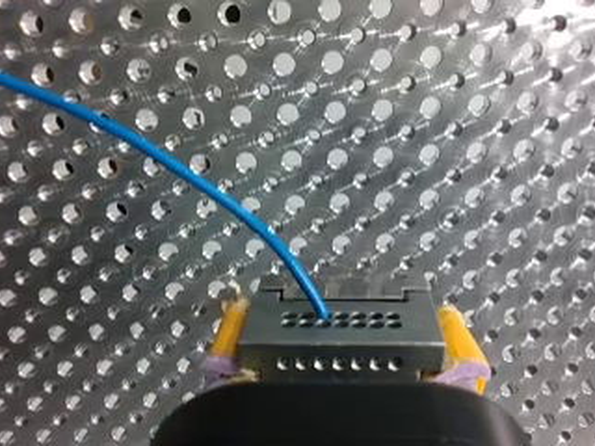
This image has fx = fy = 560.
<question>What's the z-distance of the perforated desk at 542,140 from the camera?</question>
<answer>24.0 cm</answer>
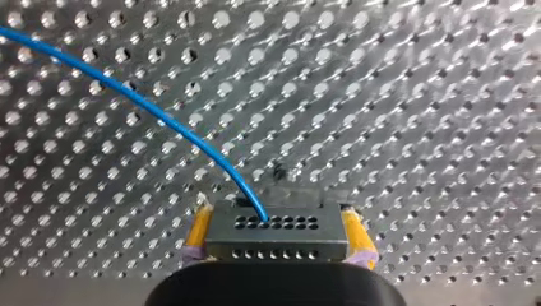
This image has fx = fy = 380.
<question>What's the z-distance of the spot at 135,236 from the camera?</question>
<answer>29.9 cm</answer>
